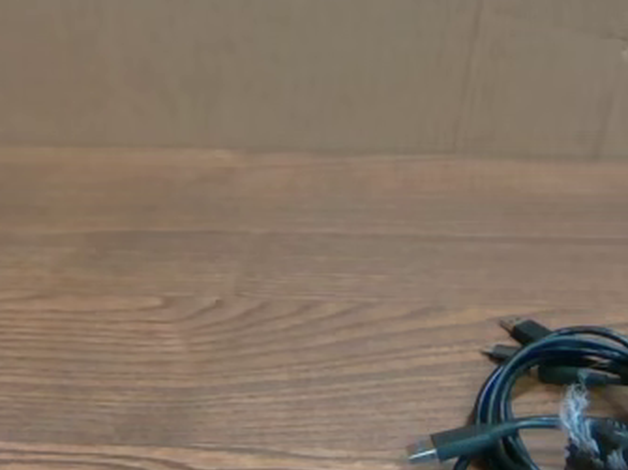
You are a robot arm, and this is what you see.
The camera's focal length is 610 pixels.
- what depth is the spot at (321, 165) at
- 59.2 cm
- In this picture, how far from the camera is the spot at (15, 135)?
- 60.5 cm
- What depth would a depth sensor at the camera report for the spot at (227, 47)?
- 57.1 cm
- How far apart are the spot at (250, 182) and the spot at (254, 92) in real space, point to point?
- 10.1 cm
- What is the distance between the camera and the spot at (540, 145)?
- 63.2 cm
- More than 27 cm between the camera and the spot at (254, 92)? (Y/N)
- Y
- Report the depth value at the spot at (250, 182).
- 55.3 cm
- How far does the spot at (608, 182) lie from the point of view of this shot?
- 58.4 cm
